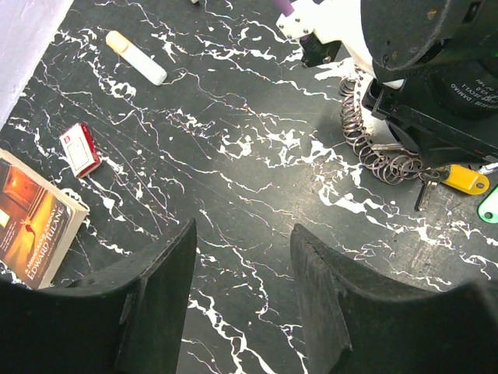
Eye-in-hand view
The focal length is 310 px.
Seen from the camera, the yellow key at (468, 181) lies at a depth of 283 mm.
Seen from the wrist camera, the yellow key at (468, 181) is offset from the fingertips by 212 mm to the right.
